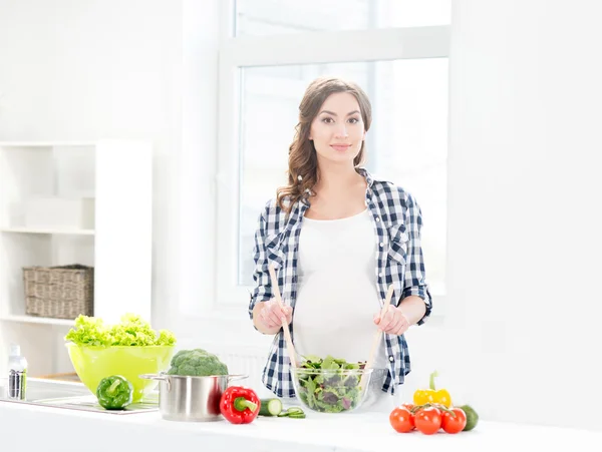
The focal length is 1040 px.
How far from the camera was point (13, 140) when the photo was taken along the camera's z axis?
210 inches

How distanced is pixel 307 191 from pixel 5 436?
1.09 meters

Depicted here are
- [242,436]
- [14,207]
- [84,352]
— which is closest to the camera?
[242,436]

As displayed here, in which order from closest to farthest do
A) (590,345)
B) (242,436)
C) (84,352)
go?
(242,436), (84,352), (590,345)

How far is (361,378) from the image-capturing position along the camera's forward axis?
2473 millimetres

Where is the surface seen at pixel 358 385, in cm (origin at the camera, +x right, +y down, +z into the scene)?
(14, 38, 248)

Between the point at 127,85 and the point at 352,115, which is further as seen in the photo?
the point at 127,85

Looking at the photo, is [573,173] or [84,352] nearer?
[84,352]

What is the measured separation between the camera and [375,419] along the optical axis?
8.05 ft

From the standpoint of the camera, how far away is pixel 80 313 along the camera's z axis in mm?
4730

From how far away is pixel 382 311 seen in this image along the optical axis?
267cm

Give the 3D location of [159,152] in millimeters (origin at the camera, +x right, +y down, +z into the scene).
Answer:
(-673, -347, 4906)

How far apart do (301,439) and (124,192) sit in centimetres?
274

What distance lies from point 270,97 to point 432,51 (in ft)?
2.84

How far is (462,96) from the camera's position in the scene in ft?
13.9

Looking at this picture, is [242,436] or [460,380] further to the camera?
[460,380]

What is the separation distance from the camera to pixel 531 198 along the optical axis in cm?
411

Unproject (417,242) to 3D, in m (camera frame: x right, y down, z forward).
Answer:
(0.34, 0.05, 3.01)

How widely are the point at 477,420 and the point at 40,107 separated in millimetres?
3594

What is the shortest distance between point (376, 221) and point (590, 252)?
1.41 metres

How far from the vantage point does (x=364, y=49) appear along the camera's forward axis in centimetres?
475

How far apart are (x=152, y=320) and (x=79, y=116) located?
1095mm

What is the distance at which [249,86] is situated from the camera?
512cm
